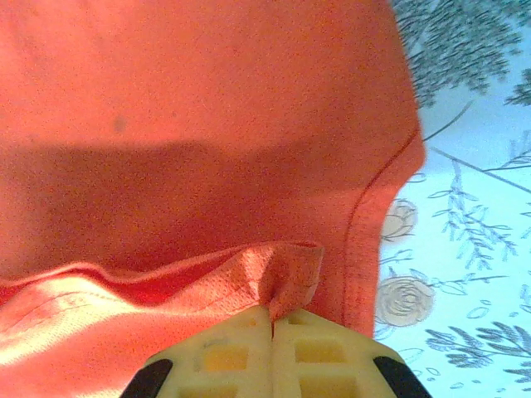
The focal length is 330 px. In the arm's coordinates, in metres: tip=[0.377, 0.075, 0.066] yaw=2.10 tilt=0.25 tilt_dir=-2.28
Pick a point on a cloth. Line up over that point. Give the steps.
Cloth: at (209, 155)
Going straight down, the gripper lands at: (274, 300)
Error right in the picture ~ -0.029 m
Error up in the picture ~ 0.045 m
Picture right, in the arm's axes = (cos(yaw), sin(yaw)) = (cos(2.10), sin(2.10)) = (-0.505, 0.863)
Picture up, in the arm's axes = (-sin(yaw), cos(yaw)) = (-0.863, -0.505)
Move = error right * picture right + error up * picture up = -0.029 * (-0.505, 0.863) + 0.045 * (-0.863, -0.505) = (-0.024, -0.048) m
Target = tip + move = (0.377, 0.075) + (-0.024, -0.048) = (0.353, 0.027) m
Distance to move = sqrt((-0.024)**2 + (-0.048)**2) = 0.054 m
Lined up already (within 0.02 m)? 0.054 >= 0.02, so no
